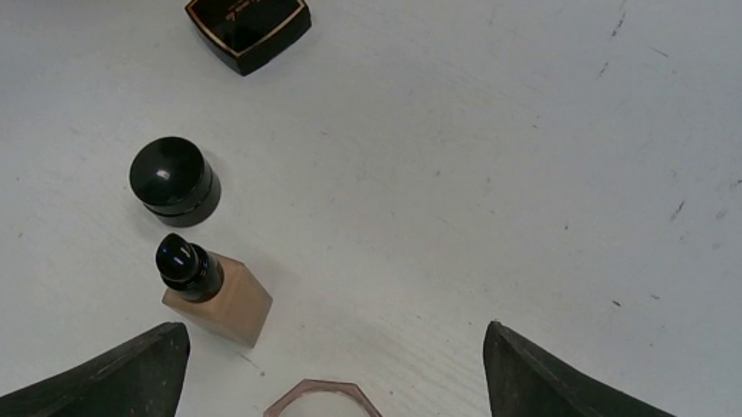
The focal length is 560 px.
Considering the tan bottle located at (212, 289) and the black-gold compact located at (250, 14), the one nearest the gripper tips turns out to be the tan bottle.
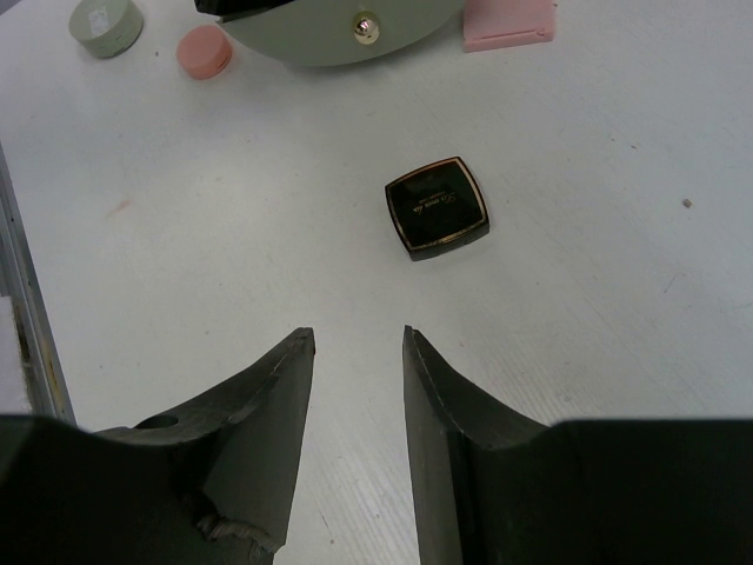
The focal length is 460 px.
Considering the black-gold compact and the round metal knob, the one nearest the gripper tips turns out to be the black-gold compact.
